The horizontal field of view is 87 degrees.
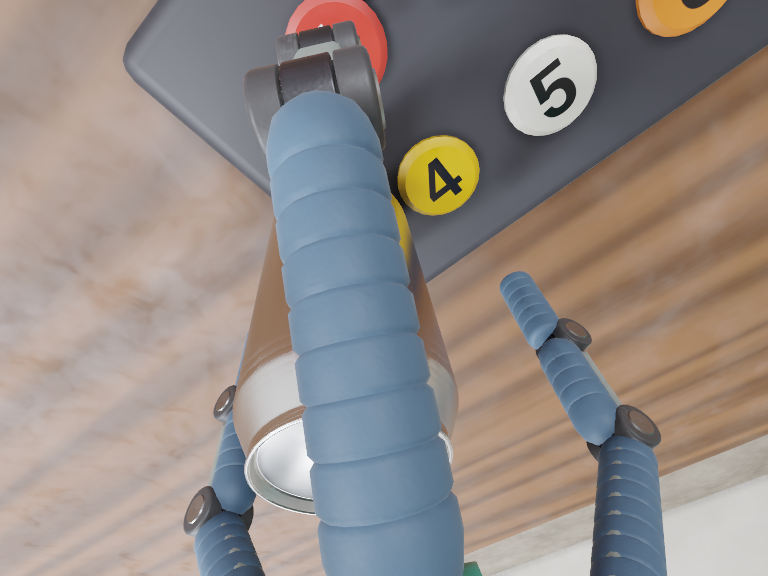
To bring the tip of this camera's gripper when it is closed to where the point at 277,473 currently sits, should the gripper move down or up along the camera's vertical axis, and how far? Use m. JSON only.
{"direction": "down", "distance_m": 0.067}

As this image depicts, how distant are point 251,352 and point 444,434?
56mm

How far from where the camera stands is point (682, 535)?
2564mm

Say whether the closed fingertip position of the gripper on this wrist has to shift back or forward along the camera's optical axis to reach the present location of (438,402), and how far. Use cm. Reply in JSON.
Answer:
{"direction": "back", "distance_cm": 7.0}

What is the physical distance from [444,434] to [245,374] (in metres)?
0.054

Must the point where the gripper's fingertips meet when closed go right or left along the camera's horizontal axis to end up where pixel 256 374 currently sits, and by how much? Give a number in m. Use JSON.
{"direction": "left", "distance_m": 0.028}

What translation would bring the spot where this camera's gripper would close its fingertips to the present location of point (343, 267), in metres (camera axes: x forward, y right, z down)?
(-0.130, 0.000, 0.015)

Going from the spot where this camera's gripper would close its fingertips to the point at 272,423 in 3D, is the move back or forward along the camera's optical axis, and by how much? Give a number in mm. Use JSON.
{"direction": "back", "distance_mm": 80}

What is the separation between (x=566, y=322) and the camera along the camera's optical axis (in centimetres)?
16.4

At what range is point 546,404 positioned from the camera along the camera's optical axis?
0.348 m

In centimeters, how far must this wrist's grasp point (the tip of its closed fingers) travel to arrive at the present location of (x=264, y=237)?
7.5

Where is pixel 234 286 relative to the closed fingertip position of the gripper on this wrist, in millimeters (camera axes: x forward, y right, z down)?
(61, -83, 16)

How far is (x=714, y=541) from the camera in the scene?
2457 mm

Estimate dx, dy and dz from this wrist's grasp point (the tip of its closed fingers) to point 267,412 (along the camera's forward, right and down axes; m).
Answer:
(-0.078, -0.024, 0.047)

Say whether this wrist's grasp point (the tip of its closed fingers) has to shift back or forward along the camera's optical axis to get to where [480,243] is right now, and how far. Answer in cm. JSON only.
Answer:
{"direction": "forward", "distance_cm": 5.1}

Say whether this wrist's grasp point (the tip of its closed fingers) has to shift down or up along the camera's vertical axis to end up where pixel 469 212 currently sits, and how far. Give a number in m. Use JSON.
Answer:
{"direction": "up", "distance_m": 0.022}

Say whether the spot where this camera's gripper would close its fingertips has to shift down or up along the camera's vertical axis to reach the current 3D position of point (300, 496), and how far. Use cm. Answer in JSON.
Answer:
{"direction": "down", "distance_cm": 7.9}

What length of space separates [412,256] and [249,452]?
0.086 metres

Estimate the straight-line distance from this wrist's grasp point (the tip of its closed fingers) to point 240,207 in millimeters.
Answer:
79

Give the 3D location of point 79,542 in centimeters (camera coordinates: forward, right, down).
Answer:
(41.6, -31.2, 26.1)
